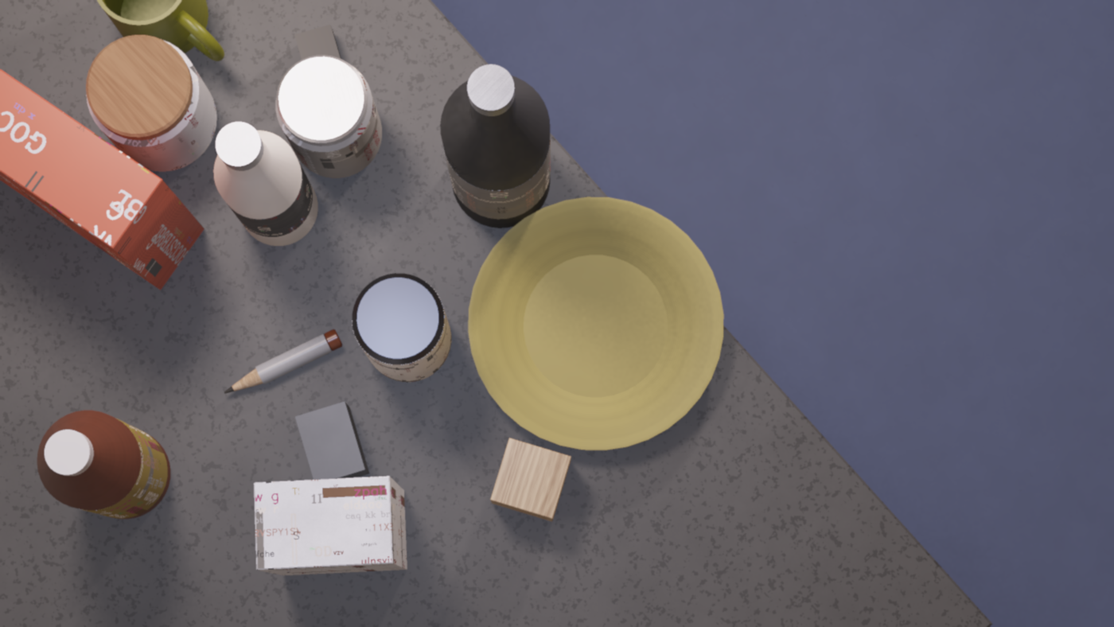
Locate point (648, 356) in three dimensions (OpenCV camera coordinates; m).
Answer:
(0.070, 0.032, 1.737)

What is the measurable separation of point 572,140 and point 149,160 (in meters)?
0.890

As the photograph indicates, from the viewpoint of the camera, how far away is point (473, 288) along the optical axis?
1.725 meters

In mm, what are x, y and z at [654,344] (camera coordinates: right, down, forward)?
(74, 23, 1738)

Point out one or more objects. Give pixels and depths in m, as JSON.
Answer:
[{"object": "box", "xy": [330, 526], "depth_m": 1.565}, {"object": "bottle", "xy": [103, 465], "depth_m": 1.551}]

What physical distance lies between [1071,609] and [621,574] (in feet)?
3.000

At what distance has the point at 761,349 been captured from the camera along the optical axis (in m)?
2.507

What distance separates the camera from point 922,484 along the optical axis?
8.158 ft

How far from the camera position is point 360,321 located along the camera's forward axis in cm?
162.1

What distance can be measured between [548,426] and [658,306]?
126mm

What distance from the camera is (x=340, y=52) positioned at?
1.773 metres

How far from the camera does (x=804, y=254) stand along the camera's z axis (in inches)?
99.27

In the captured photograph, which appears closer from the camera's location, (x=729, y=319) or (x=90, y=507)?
(x=90, y=507)

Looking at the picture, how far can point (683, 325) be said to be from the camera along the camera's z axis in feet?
5.692

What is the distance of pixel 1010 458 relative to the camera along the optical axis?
8.172 ft

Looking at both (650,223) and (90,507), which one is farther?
(650,223)

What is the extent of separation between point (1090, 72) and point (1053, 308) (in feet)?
0.887

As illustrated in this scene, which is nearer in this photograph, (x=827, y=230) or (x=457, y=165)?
(x=457, y=165)
